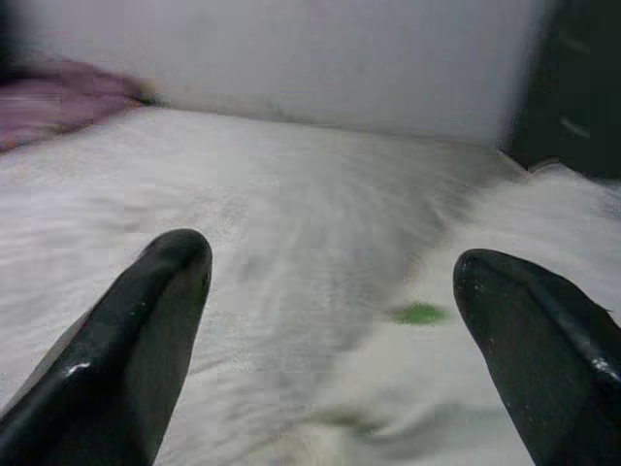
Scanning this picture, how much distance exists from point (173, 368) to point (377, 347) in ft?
0.774

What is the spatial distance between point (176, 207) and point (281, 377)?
412mm

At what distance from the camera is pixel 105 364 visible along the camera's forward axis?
56mm

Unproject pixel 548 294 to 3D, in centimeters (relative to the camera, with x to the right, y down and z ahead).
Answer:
(4.3, 1.1, 7.1)

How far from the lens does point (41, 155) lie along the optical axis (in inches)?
33.49

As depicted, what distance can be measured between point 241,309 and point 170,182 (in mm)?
426

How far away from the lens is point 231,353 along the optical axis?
1.333 ft

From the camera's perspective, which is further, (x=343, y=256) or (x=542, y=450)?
(x=343, y=256)

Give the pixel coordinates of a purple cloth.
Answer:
(59, 96)

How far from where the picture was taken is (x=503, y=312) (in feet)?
0.269

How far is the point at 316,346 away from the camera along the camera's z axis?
1.407ft

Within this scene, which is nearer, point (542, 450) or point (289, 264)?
point (542, 450)

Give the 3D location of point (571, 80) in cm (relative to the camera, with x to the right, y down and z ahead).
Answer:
(57.8, -33.8, 87.3)

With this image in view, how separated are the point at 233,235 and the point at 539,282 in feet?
1.855

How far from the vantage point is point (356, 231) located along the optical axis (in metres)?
0.670

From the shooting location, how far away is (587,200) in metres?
0.433

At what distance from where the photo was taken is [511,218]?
1.308 ft

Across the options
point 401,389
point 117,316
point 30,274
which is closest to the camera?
point 117,316
